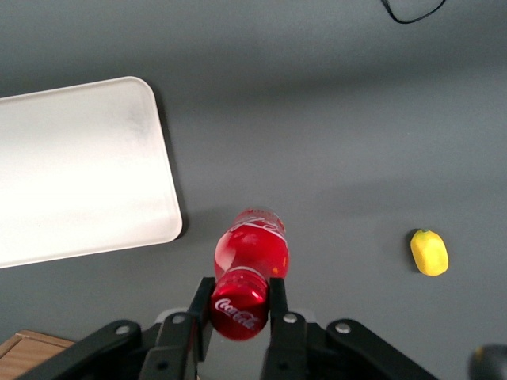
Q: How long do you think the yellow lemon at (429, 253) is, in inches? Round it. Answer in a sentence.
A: The longest visible dimension of the yellow lemon at (429, 253) is 3 in.
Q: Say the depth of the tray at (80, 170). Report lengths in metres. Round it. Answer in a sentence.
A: The z-distance from the camera to the tray at (80, 170) is 0.48 m.
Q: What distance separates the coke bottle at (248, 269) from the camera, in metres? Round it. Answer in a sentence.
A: From where the picture was taken, the coke bottle at (248, 269) is about 0.14 m away.
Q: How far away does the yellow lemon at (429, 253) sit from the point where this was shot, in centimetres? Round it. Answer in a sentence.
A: The yellow lemon at (429, 253) lies at roughly 48 cm from the camera.
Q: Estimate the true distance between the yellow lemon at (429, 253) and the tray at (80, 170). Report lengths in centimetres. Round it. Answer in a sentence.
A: Measured in 3D, the distance from the yellow lemon at (429, 253) to the tray at (80, 170) is 57 cm.
